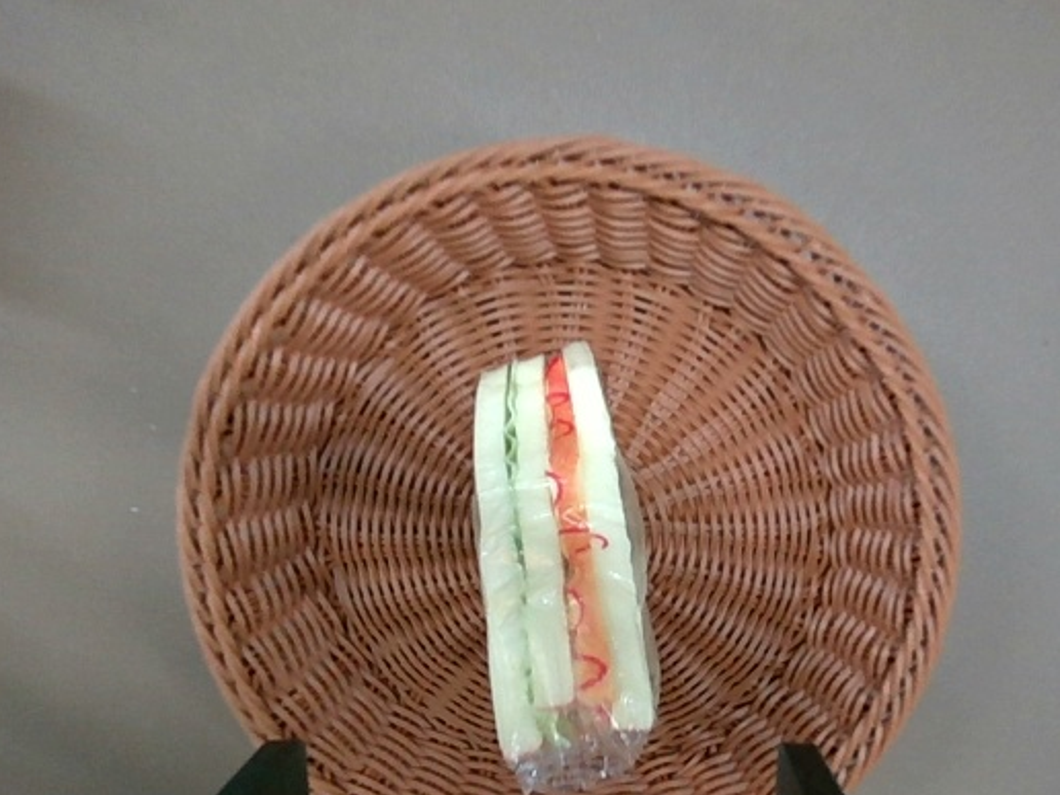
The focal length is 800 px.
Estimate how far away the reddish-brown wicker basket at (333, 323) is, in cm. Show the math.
Actual size ≈ 29.0 cm
Edge pixels: (179, 520), (958, 520)
Apparent size = 958 − 179 = 779 px
Depth = focal length × actual size ÷ apparent size = 800 × 29.0 ÷ 779 = 29.8 cm
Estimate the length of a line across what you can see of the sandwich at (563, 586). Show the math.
Actual size ≈ 14.8 cm
Edge pixels: (541, 355), (583, 785)
Apparent size = √((583 − 541)² + (785 − 355)²) = 432 px
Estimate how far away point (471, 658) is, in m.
0.35
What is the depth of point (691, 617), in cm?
34.4
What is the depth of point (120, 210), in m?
0.33
